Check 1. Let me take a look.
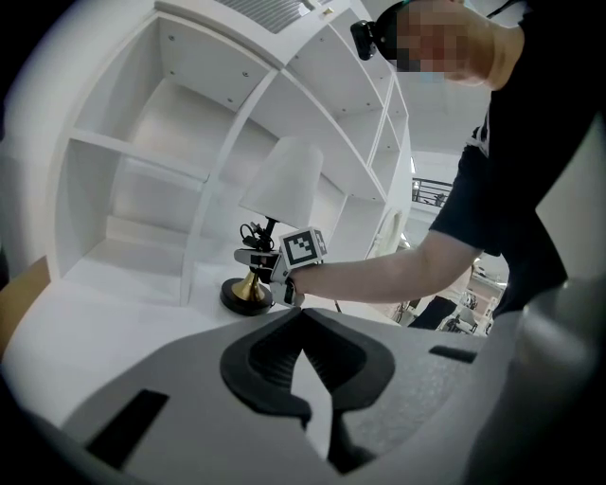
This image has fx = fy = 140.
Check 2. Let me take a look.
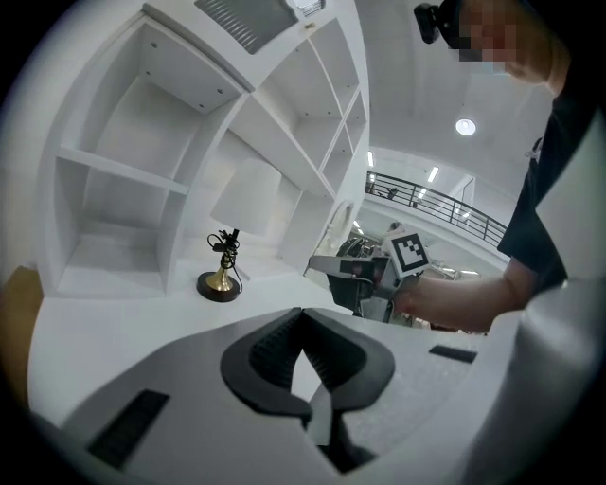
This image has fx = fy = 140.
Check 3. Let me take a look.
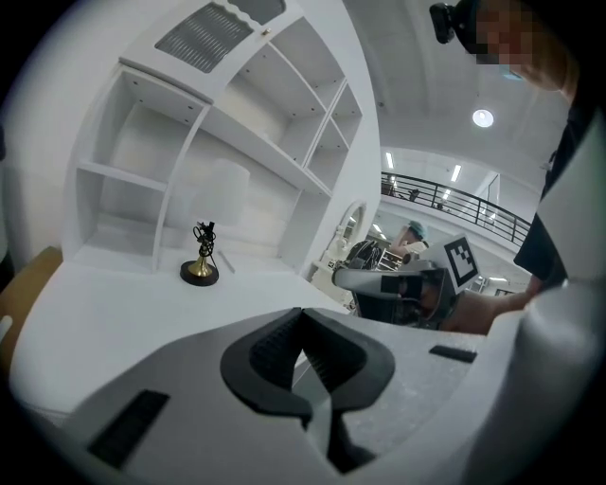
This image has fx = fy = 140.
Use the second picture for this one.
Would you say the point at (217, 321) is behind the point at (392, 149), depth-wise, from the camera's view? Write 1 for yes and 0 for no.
0

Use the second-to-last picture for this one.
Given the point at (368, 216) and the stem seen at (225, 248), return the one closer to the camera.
the stem seen at (225, 248)

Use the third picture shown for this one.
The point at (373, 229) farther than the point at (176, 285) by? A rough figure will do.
~413 cm

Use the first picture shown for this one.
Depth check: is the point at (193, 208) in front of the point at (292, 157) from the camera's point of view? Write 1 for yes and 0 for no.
0

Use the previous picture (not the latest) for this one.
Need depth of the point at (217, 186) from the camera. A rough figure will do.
~48 cm

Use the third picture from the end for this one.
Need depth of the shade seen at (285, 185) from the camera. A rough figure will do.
~25 cm

